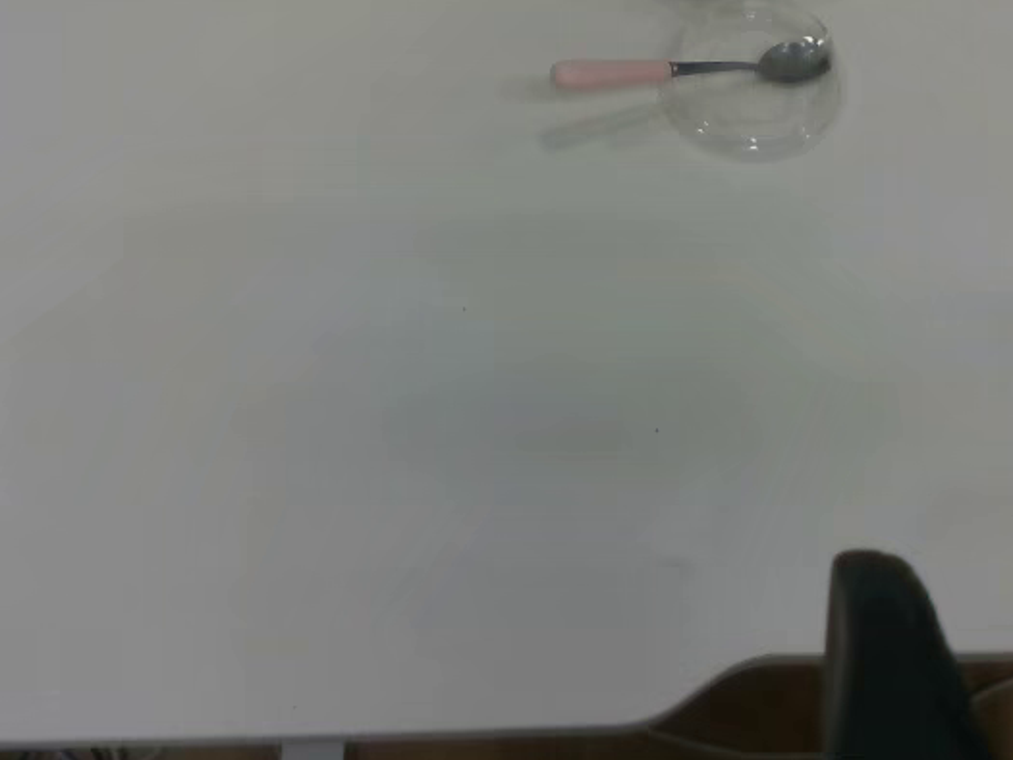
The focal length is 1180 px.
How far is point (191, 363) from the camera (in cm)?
50.5
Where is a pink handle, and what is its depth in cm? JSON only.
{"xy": [572, 76], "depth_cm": 57.3}
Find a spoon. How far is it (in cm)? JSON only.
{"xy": [792, 62], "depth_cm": 57.9}
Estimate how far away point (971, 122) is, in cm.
57.5
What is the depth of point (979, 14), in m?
0.602
